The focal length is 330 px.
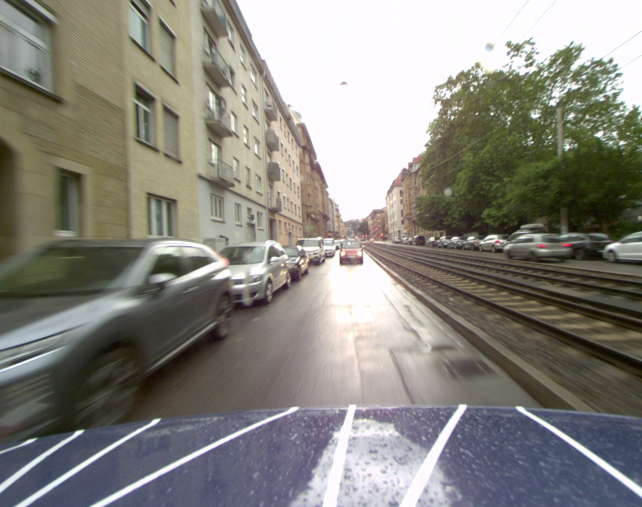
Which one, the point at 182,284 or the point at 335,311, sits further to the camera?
the point at 335,311

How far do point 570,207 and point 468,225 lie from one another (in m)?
26.6

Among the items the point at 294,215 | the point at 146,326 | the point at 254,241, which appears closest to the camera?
the point at 146,326

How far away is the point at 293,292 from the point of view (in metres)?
10.8

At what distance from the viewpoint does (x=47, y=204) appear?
25.7 feet

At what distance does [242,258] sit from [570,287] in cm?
1025

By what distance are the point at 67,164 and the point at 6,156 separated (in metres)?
1.34

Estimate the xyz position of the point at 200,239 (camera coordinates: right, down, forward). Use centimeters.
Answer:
(-523, -65, 1497)

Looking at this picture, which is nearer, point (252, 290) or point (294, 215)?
point (252, 290)

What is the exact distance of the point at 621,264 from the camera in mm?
13065

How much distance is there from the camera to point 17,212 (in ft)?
23.6

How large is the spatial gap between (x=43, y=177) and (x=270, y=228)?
19.3m

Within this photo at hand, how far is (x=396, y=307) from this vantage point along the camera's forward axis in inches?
338

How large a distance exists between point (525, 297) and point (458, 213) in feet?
110

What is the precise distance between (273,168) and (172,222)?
607 inches

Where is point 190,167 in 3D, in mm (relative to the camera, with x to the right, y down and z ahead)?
(-5456, -3675, 14434)

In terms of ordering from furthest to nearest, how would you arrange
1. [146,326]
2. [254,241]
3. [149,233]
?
[254,241]
[149,233]
[146,326]

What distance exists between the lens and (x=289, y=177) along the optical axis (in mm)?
36869

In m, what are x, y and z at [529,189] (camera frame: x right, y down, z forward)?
(15.93, -4.88, 23.30)

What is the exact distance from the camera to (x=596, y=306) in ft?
22.7

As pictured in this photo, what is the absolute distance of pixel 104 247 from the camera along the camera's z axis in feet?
31.1

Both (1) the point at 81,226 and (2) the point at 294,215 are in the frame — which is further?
(2) the point at 294,215

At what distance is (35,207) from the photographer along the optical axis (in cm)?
759
